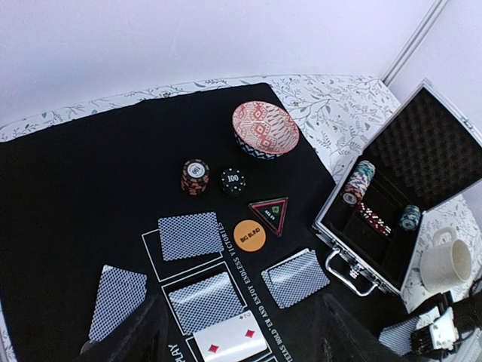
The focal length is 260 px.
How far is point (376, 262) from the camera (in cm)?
39.3
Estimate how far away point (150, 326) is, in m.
0.080
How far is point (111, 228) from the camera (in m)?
0.326
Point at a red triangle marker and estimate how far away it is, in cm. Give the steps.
Position in the image: (269, 210)
Edges: (268, 201), (273, 232)
Size in the image = sqrt((273 - 268)**2 + (232 - 201)**2) = 31 px
Physical size ~ 5.1 cm
Depth = focal length * physical size / size in the image = 260 * 5.1 / 31 = 42.8 cm
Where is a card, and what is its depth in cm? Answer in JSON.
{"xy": [233, 339], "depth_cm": 28.9}
